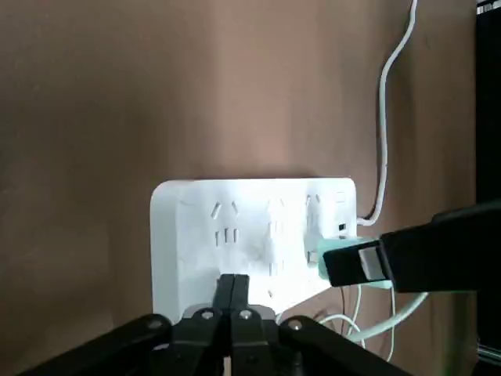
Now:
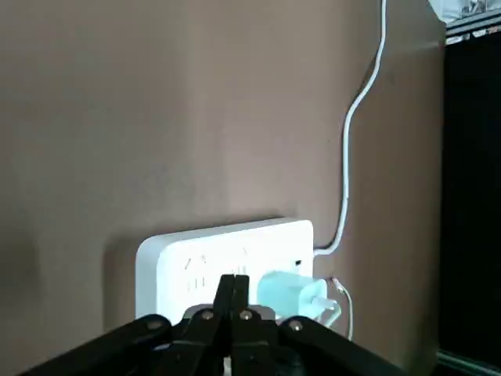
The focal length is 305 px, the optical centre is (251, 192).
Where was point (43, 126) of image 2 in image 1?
[22, 14]
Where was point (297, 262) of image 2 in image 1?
[341, 226]
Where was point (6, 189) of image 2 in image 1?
out of view
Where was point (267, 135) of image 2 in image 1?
[299, 80]
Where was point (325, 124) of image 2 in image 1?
[360, 78]
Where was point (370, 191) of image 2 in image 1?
[408, 162]
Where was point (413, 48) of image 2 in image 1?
[446, 12]
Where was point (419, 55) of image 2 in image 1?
[451, 20]
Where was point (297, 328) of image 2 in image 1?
on the gripper
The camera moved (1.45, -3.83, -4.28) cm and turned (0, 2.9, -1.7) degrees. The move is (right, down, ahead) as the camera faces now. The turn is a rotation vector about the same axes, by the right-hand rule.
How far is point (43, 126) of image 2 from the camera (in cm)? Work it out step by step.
In image 1: (22, 14)
Lens distortion: small
Without the rotation = (22, 14) rotated by (0, -2.9, 1.7) degrees = (3, 0)
Parallax in y = 0 - 126 = -126 px
Pixels from centre = 0 - 192 = -192 px
Depth = (focal length · move down - pixels from centre · move ahead) / parallax = (305 · (-3.83) - (-192) · (-4.28)) / (-126) = (-1168.15 - 821.76) / (-126) = -1989.91 / (-126) = 15.8 cm
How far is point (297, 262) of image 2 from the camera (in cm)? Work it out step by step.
In image 1: (341, 226)
Lens distortion: small
Without the rotation = (341, 226) rotated by (0, -2.9, 1.7) degrees = (323, 228)
Parallax in y = 228 - 262 = -34 px
Pixels from centre = 228 - 192 = 36 px
Depth = (focal length · move down - pixels from centre · move ahead) / parallax = (305 · (-3.83) - 36 · (-4.28)) / (-34) = (-1168.15 - (-154.08)) / (-34) = -1014.07 / (-34) = 29.8 cm
